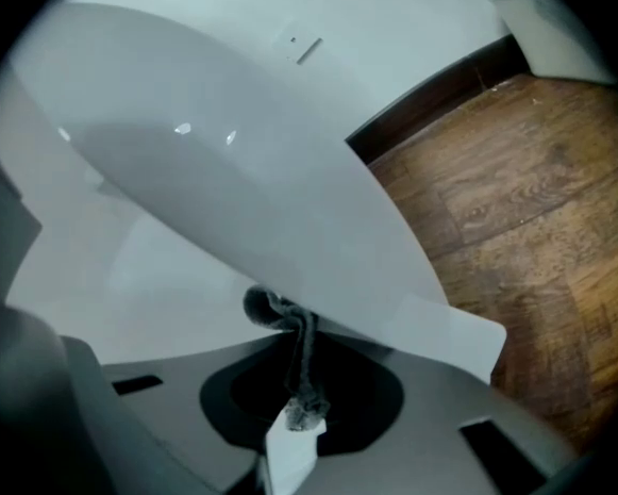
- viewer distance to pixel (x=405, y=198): 23 centimetres
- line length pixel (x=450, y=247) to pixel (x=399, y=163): 24 centimetres
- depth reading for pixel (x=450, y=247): 14 centimetres
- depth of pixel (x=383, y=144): 36 centimetres
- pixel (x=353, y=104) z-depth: 31 centimetres
